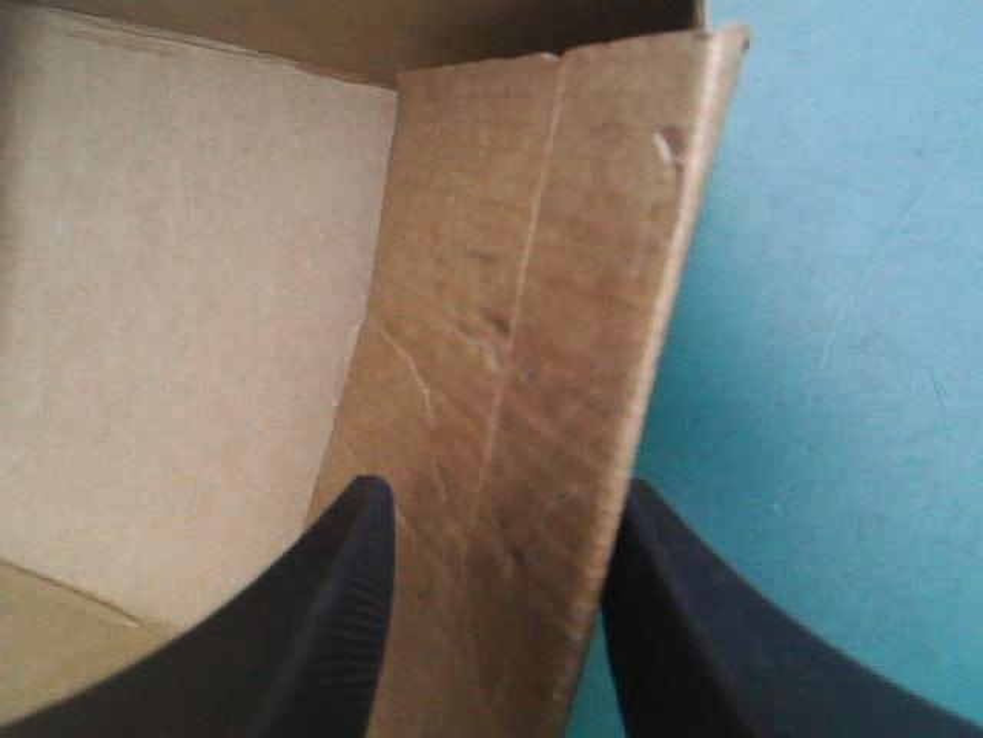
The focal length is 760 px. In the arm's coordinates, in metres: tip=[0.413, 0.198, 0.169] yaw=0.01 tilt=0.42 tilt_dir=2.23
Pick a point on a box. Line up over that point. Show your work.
Box: pixel (287, 245)
Where the gripper would land: (498, 532)
Offset right in the image ≈ -0.083 m
Offset up in the image ≈ 0.053 m
Image right, in the arm's axes = (cos(yaw), sin(yaw)) = (cos(0.01), sin(0.01)) = (1.000, 0.010)
Image up, in the arm's axes = (-sin(yaw), cos(yaw)) = (-0.010, 1.000)
Move = offset right × image right + offset up × image up = -0.083 × (1.000, 0.010) + 0.053 × (-0.010, 1.000) = (-0.084, 0.052) m
Target = tip + move = (0.413, 0.198) + (-0.084, 0.052) = (0.329, 0.250) m
Length of the move = √((-0.084)² + 0.052²) = 0.099 m
Lined up before moving (within 0.02 m)? 0.099 ≥ 0.02, so no
